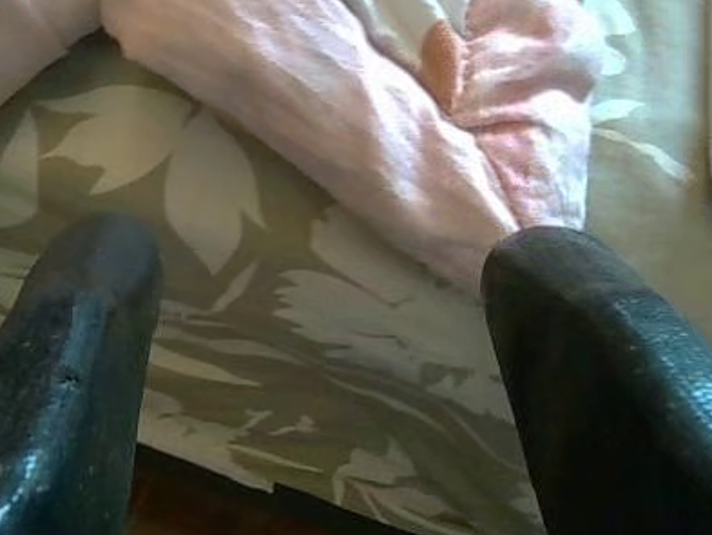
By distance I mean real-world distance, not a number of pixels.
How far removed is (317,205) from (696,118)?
123 millimetres

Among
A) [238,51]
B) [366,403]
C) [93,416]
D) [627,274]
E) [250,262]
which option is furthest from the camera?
[366,403]

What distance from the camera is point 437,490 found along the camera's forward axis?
359 mm

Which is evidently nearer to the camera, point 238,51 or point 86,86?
point 238,51

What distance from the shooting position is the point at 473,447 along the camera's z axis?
30.1cm

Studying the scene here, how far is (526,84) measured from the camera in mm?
207

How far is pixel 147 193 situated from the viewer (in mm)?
219

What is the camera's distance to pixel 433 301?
219mm

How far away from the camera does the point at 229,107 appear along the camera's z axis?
0.620 ft

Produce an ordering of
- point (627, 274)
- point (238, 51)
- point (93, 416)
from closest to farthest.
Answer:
point (93, 416)
point (627, 274)
point (238, 51)

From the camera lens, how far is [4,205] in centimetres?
23.3

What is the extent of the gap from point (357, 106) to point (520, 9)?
62mm

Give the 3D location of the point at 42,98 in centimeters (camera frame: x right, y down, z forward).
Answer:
(-9.5, -5.1, 20.9)

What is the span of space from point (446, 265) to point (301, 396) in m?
0.133

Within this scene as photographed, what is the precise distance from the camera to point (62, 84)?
20.8cm

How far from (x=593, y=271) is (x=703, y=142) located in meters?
0.172

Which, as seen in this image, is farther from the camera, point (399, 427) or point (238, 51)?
point (399, 427)

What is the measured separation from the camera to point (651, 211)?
0.226m

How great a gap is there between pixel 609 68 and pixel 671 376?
203 mm

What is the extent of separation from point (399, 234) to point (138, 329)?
12.0 centimetres

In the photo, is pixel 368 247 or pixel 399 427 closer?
pixel 368 247

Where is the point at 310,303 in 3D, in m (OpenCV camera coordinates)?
(-0.015, 0.012, 0.239)

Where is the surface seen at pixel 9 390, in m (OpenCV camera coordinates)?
(-0.029, 0.010, 0.059)
